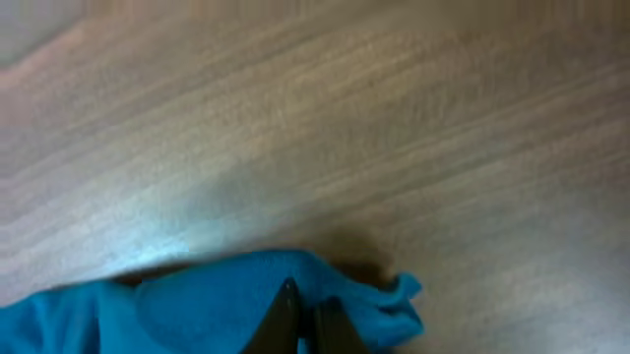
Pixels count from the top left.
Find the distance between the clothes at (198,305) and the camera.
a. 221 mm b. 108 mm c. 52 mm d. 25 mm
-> a
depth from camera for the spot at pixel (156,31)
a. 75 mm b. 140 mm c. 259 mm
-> c
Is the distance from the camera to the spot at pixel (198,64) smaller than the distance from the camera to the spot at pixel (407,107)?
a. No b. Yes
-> a
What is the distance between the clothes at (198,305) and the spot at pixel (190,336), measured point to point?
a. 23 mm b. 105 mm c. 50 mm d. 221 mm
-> a
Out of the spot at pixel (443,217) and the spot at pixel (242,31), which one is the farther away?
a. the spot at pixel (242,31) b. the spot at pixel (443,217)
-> a
